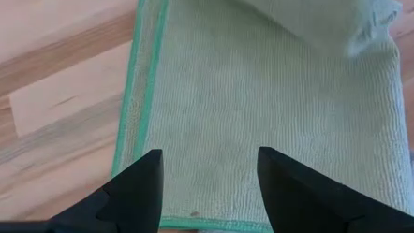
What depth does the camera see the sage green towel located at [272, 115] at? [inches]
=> 9.2
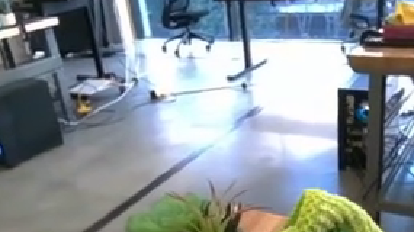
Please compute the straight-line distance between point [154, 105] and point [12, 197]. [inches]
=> 65.4
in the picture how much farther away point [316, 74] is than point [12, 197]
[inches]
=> 69.5
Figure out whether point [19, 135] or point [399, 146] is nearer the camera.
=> point [399, 146]
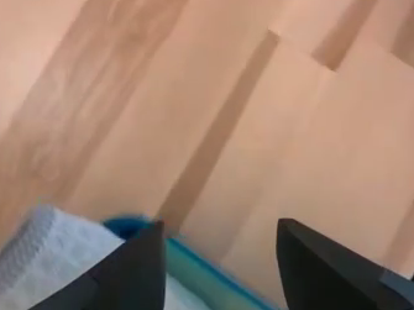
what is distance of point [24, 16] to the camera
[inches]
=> 8.1
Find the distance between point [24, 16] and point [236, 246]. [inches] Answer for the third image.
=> 6.5
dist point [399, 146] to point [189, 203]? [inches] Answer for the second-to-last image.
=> 88.8
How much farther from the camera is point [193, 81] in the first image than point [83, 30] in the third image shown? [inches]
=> 1.4
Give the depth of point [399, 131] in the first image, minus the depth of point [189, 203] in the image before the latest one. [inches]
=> -11.4
